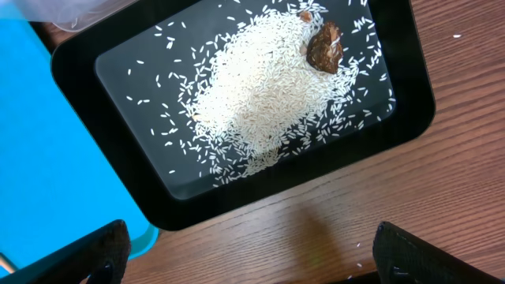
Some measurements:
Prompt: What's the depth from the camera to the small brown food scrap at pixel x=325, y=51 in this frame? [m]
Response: Somewhere near 0.204 meters.

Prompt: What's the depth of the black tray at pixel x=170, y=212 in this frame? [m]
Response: Somewhere near 0.263 meters.

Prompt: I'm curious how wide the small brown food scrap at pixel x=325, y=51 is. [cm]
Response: 2.9 centimeters

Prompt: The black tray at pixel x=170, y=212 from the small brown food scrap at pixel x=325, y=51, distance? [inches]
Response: I'd say 8.3 inches.

